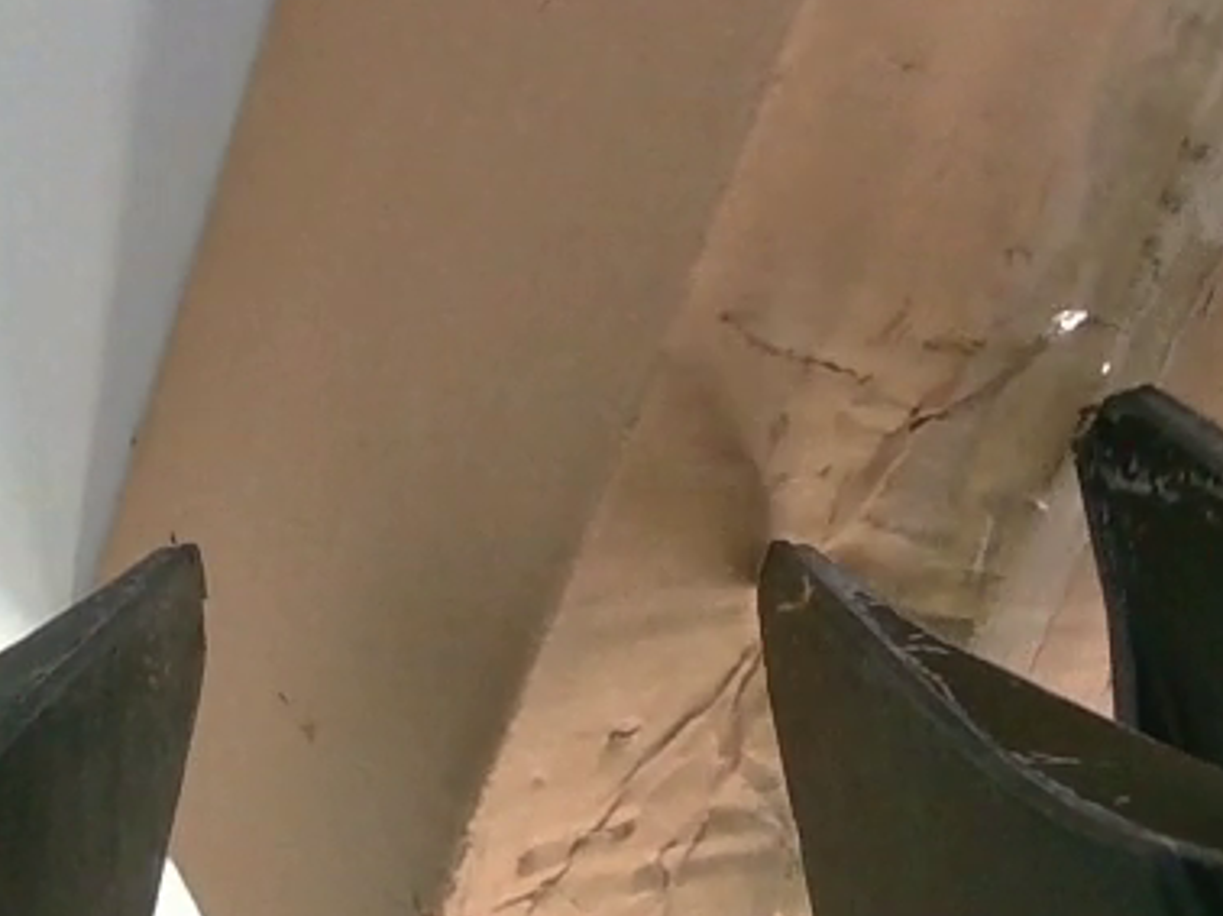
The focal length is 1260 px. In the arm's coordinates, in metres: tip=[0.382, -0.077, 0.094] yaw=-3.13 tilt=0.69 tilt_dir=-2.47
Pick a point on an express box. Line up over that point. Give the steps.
Express box: pixel (532, 89)
Going straight down, the gripper lands at: (464, 535)
Offset right in the image ≈ 0.016 m
Offset up in the image ≈ 0.050 m
Image right, in the arm's axes = (cos(yaw), sin(yaw)) = (cos(-3.13), sin(-3.13)) = (-1.000, -0.012)
Image up, in the arm's axes = (-sin(yaw), cos(yaw)) = (0.012, -1.000)
Move = offset right * image right + offset up * image up = 0.016 * (-1.000, -0.012) + 0.050 * (0.012, -1.000) = (-0.015, -0.050) m
Goal = tip + move = (0.382, -0.077) + (-0.015, -0.050) = (0.367, -0.127) m
Length of the move = sqrt((-0.015)^2 + (-0.050)^2) = 0.052 m
Lined up to begin with (within 0.02 m)? 0.052 >= 0.02, so no
